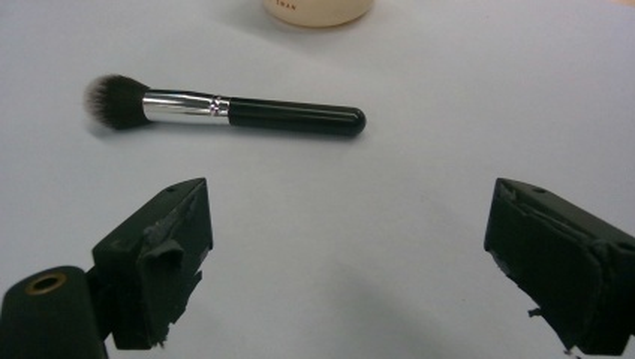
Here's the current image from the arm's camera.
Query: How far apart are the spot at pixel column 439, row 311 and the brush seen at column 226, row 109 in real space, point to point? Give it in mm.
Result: 152
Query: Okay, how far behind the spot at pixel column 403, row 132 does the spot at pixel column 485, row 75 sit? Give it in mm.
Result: 31
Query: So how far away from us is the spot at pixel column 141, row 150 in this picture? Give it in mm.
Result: 192
